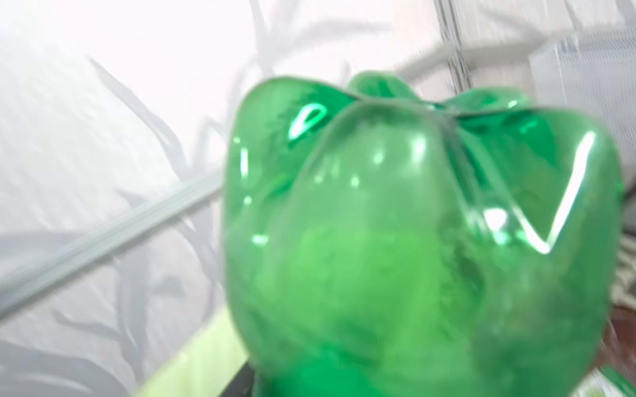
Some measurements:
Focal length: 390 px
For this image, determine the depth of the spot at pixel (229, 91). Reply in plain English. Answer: Looking through the camera, the spot at pixel (229, 91) is about 65.8 cm away.
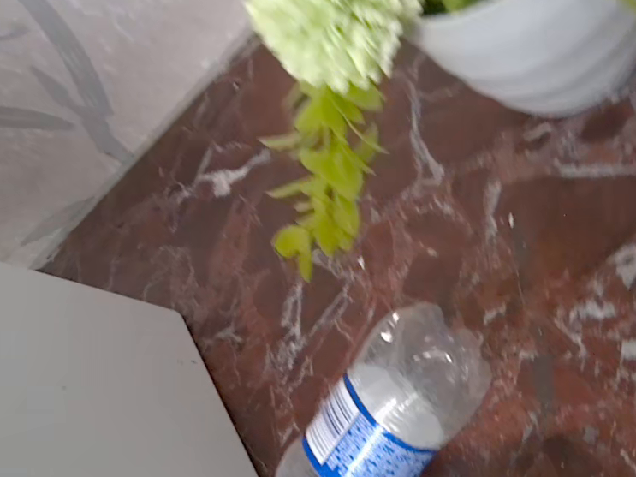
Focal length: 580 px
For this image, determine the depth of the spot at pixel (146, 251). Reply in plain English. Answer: Looking through the camera, the spot at pixel (146, 251) is about 53.2 cm away.
